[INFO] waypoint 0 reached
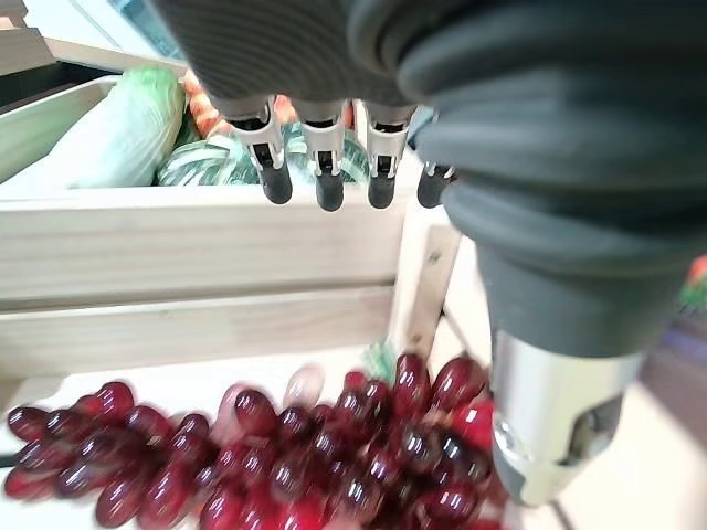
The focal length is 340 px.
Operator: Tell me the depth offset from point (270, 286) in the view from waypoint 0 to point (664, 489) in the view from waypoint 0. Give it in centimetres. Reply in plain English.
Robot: Around -17 centimetres, I think.
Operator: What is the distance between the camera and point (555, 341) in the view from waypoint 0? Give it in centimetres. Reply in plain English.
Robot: Close to 6 centimetres.
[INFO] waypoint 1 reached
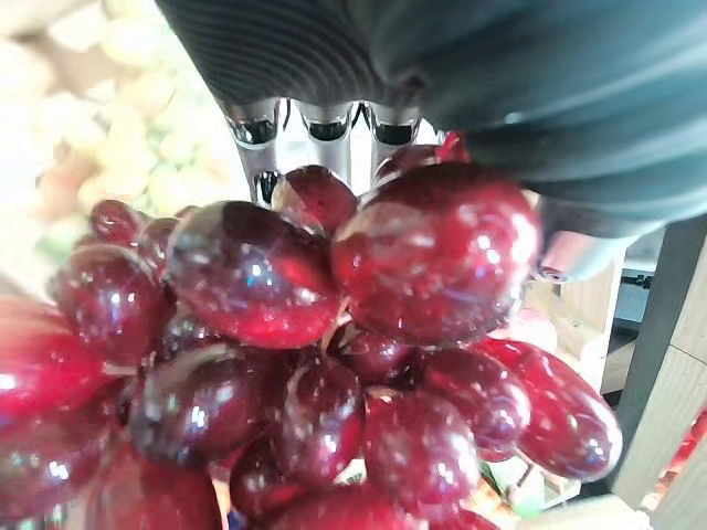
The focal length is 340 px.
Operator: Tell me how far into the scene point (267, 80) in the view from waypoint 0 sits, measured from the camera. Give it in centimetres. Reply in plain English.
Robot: I'd say 7 centimetres.
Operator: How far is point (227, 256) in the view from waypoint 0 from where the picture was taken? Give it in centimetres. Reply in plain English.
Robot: Close to 26 centimetres.
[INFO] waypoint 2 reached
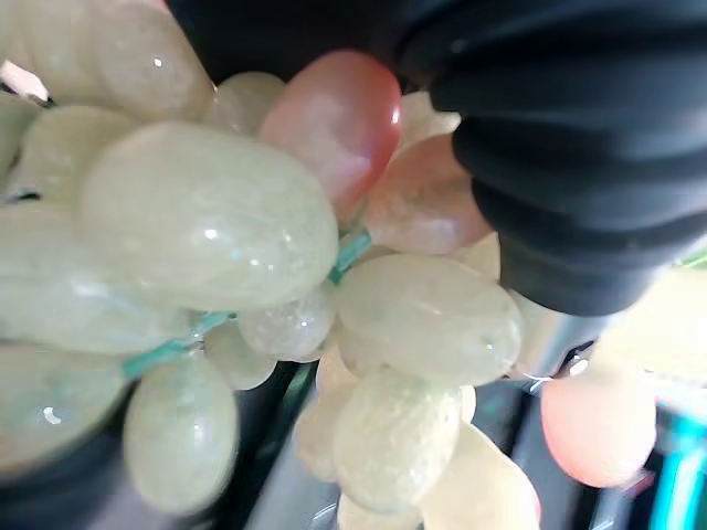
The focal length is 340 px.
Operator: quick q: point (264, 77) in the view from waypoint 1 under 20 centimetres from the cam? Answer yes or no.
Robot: Yes.
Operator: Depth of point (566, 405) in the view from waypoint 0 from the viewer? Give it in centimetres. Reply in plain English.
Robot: The camera is 7 centimetres from point (566, 405) in the view from waypoint 0.
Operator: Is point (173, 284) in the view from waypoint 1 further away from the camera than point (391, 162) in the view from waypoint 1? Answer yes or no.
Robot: No.
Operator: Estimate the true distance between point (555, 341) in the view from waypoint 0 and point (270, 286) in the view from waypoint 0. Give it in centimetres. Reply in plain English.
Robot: Approximately 24 centimetres.
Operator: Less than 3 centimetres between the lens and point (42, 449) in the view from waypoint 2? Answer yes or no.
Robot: No.
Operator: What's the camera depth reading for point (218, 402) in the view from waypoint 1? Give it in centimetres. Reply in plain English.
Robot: The camera is 6 centimetres from point (218, 402) in the view from waypoint 1.
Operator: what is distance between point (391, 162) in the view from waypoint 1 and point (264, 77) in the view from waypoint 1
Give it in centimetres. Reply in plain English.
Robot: Straight line: 3 centimetres.
